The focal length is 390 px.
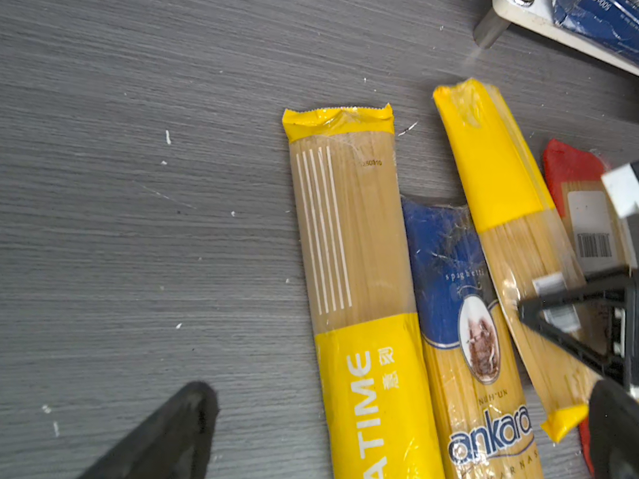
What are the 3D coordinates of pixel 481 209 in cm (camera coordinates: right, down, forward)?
(13.1, -2.2, 29.0)

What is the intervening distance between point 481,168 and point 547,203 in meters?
0.06

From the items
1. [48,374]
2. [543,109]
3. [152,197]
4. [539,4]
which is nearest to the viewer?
[48,374]

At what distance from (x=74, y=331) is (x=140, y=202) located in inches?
3.03

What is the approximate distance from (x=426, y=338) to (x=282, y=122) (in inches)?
7.23

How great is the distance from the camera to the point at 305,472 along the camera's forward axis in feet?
0.87

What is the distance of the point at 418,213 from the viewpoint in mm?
285

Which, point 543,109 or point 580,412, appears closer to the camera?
point 580,412

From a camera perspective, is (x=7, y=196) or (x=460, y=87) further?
(x=460, y=87)

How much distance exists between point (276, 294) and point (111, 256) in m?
0.10

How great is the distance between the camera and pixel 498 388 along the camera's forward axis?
268mm

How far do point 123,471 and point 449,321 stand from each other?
224 mm

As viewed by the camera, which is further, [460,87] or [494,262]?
[460,87]

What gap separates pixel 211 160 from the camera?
0.29 metres

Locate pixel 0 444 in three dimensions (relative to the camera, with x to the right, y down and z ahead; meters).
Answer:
(-0.155, 0.093, 0.247)

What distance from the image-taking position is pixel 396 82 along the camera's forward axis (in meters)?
0.34

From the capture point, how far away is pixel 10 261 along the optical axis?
0.26 meters

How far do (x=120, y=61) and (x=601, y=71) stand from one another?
0.49 metres

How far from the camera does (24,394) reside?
0.828ft

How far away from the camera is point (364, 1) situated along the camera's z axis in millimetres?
348

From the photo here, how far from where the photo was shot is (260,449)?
264 millimetres

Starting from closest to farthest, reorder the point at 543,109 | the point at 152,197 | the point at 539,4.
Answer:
1. the point at 152,197
2. the point at 539,4
3. the point at 543,109

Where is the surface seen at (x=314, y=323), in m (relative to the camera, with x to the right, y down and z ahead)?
(0.000, 0.050, 0.272)
